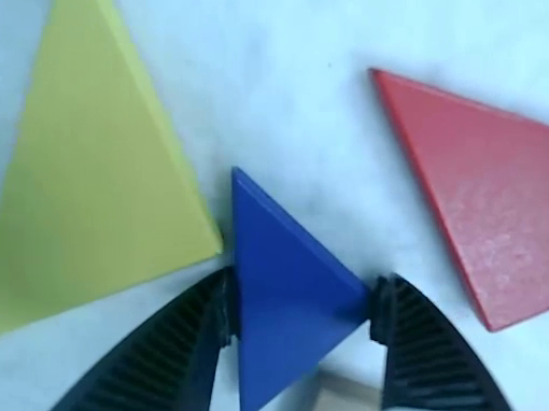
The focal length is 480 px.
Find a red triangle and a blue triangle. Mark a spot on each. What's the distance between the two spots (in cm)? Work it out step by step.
Red triangle: at (517, 187), depth ≈ 10.2 cm
Blue triangle: at (304, 301), depth ≈ 11.3 cm
Offset in the image plane ≈ 5.1 cm
Depth offset = 11.3 - 10.2 = 1.1 cm
Total distance = √(offset in the image plane² + depth offset²) = √(5.1² + 1.1²) = 5.2 cm
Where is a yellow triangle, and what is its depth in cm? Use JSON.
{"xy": [102, 210], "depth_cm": 10.8}
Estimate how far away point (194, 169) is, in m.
0.110
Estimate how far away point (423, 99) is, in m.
0.097
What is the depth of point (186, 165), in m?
0.108
